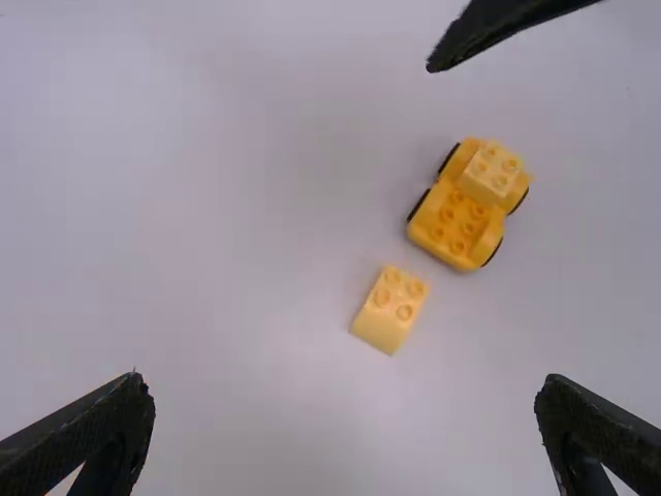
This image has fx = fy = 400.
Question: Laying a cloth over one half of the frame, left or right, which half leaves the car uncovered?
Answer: left

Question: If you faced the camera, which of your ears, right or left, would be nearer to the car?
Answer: left

